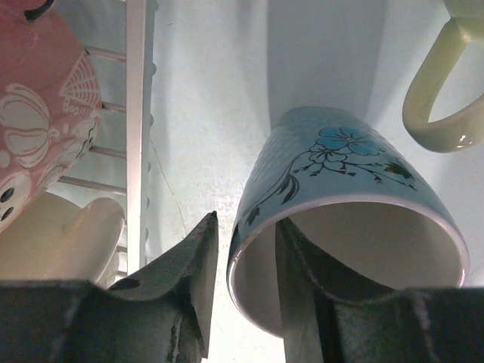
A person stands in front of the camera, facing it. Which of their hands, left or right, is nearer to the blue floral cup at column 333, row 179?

Left.

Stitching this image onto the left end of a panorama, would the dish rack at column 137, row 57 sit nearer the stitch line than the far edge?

No.

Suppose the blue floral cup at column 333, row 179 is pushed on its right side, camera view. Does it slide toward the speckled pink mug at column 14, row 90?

Yes.

